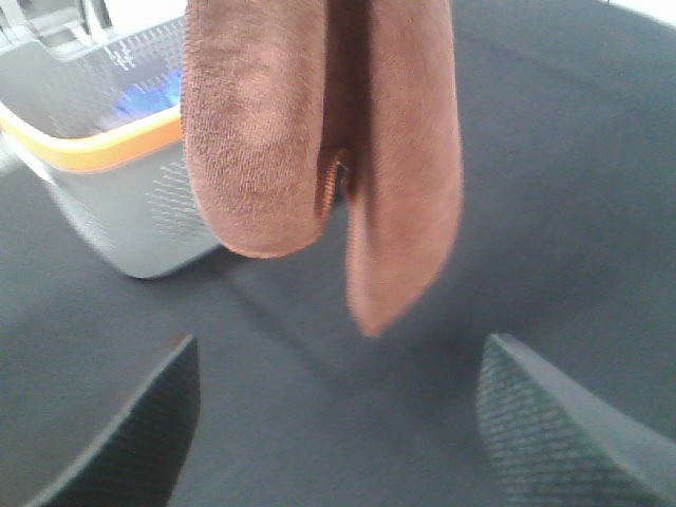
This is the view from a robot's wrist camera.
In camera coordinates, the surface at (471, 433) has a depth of 44.8 centimetres.
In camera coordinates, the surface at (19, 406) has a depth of 46.6 centimetres.
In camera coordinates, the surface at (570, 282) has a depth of 55.1 centimetres.
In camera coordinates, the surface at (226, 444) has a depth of 44.2 centimetres.
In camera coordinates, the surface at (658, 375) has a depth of 48.2 centimetres.
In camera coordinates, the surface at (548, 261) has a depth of 57.0 centimetres.
